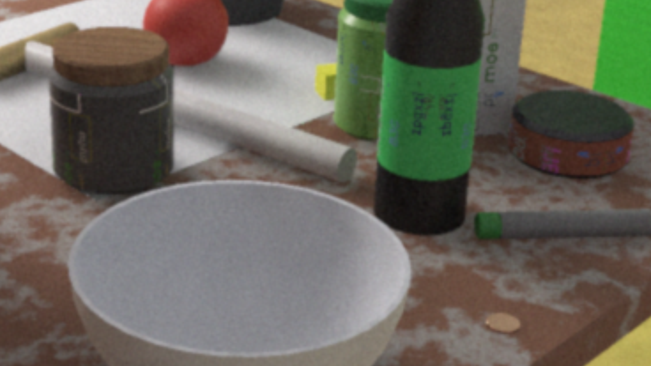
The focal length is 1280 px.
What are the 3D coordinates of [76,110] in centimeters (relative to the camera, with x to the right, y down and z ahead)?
(-16.2, -4.7, 82.2)

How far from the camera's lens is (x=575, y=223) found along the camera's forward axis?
82.6 centimetres

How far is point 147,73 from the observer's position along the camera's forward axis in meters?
0.823

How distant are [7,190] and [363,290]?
0.949 feet

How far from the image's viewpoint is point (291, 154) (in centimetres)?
89.1

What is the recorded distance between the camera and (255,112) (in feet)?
3.238

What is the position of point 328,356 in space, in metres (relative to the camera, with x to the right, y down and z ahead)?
(0.001, 0.078, 0.586)

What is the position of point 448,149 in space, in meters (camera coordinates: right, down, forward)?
(0.076, -0.021, 0.803)

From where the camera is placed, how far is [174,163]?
886 millimetres

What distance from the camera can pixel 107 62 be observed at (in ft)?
2.673

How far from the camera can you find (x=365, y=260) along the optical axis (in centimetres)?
69.6

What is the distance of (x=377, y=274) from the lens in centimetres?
68.5

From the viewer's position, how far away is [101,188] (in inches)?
33.24
